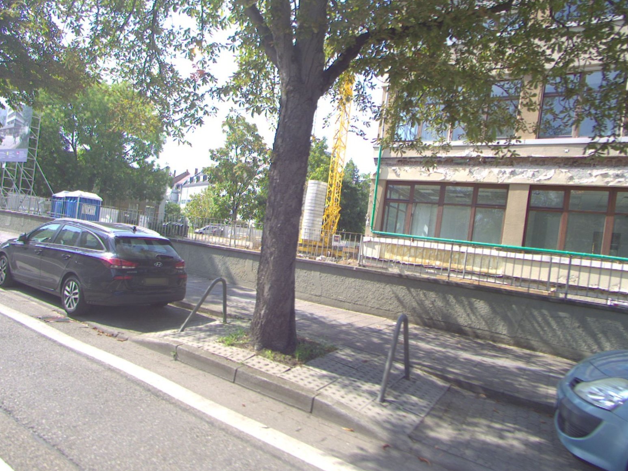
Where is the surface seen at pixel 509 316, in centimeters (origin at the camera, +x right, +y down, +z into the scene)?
(360, 144, 749)

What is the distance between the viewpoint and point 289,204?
502 centimetres

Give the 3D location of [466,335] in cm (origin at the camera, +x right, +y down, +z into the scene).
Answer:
(296, 188, 783)

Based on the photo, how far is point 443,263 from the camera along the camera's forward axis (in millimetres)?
17090

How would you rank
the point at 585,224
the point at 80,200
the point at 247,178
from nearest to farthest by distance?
the point at 80,200, the point at 585,224, the point at 247,178

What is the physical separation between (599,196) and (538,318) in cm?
1081

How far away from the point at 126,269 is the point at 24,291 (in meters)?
3.18

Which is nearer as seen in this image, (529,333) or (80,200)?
(529,333)

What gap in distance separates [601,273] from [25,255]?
55.4 ft

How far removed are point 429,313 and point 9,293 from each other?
8217mm

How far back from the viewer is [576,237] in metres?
20.3

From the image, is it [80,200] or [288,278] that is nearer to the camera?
[288,278]

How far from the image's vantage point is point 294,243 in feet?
16.6

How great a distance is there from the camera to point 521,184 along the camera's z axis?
51.9 feet

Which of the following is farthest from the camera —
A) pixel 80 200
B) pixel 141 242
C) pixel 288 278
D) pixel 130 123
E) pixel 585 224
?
pixel 585 224

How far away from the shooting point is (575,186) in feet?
49.3

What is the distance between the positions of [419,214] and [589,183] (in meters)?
9.82

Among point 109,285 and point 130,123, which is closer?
point 109,285

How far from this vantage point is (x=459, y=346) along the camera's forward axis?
7.01 metres

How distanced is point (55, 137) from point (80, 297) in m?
32.2

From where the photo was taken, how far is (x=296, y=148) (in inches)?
196

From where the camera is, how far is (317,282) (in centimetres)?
961

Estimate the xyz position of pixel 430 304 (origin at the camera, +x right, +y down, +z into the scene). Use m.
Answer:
(2.38, 1.36, 8.22)
